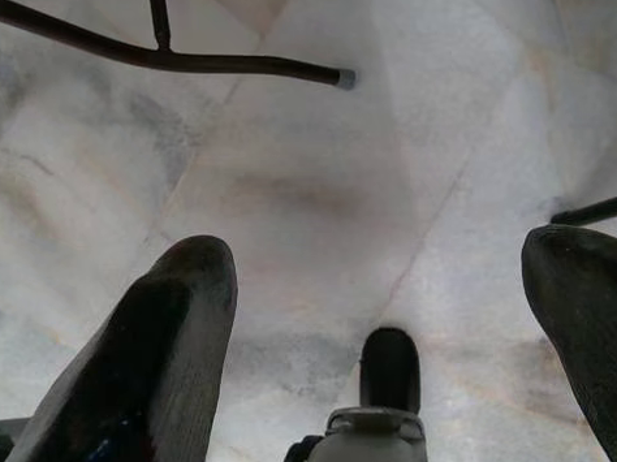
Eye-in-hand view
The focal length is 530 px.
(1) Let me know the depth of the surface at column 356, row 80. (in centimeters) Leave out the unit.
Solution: 68.7
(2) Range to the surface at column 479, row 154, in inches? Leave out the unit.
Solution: 25.6
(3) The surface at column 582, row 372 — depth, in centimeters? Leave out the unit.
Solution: 8.3
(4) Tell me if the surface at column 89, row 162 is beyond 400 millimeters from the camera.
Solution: yes
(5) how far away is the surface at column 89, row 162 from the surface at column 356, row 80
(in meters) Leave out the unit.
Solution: 0.386
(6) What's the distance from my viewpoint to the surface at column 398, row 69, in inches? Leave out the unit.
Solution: 26.7
